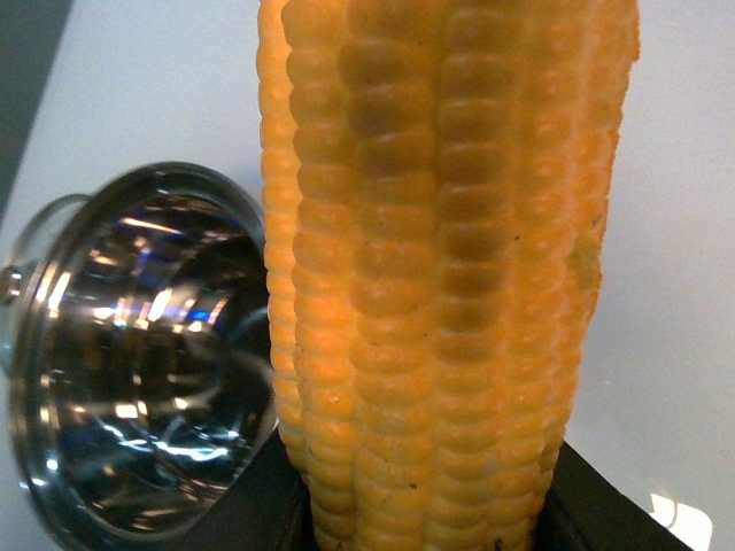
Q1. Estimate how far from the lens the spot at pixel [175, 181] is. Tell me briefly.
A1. The depth at the spot at pixel [175, 181] is 29.9 centimetres.

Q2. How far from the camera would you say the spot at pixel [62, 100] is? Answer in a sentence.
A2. In camera coordinates, the spot at pixel [62, 100] has a depth of 59.4 centimetres.

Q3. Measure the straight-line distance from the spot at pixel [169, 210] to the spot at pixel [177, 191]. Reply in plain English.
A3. Straight-line distance, the spot at pixel [169, 210] to the spot at pixel [177, 191]: 4.5 centimetres.

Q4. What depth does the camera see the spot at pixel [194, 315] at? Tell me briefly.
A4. The depth of the spot at pixel [194, 315] is 39.1 centimetres.

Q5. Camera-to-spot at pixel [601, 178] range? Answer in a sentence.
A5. The spot at pixel [601, 178] appears at a camera distance of 6.1 centimetres.

